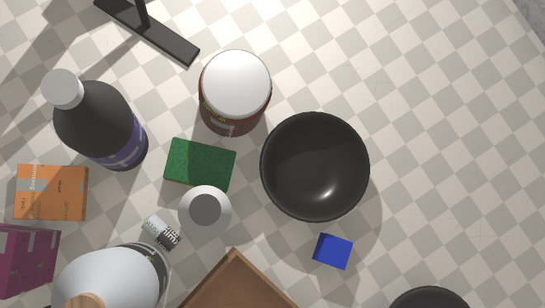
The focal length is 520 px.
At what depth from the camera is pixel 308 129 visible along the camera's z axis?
718 millimetres

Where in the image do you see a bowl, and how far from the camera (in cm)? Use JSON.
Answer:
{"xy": [314, 167], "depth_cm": 72.7}

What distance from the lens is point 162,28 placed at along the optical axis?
71.7cm

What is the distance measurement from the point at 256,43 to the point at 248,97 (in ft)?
0.561

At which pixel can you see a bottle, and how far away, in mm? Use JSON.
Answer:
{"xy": [204, 212], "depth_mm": 475}

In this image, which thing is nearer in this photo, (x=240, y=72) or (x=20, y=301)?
(x=240, y=72)

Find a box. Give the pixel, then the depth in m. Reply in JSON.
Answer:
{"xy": [51, 192], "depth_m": 0.656}

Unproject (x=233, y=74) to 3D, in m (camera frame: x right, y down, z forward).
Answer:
(-0.046, -0.094, 0.603)

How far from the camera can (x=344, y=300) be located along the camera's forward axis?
71.1cm

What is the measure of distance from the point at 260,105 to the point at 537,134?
1.459 ft

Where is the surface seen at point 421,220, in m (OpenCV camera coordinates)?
(0.211, 0.095, 0.741)

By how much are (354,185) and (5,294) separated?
0.439 meters

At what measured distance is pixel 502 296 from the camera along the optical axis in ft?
2.432

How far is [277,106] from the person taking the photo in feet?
2.415

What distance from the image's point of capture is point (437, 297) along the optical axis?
2.320 ft

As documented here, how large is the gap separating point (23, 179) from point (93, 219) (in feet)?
0.334

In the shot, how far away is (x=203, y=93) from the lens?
0.597 meters

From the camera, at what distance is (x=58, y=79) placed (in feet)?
1.328
